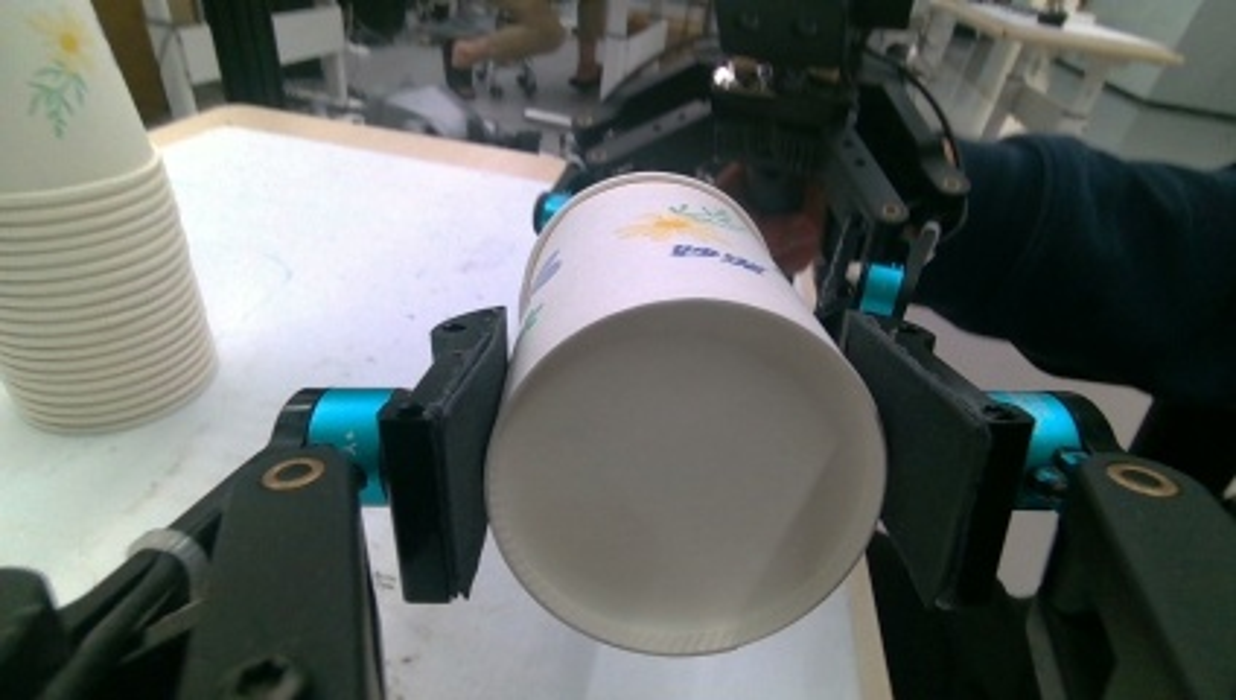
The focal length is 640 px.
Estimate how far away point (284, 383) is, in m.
0.29
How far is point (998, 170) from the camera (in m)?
0.26
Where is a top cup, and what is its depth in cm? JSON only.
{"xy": [74, 141], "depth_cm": 20.5}
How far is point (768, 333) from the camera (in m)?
0.08
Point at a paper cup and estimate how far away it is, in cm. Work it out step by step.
Position in the image: (683, 479)
Endpoints: (509, 381), (885, 462)
Span in the image = √((885 − 509)² + (462 − 381)²) = 385 px
Real span ≈ 5.0 cm
Distance from the camera = focal length × real span / span in the image = 640 × 5.0 / 385 = 8.3 cm
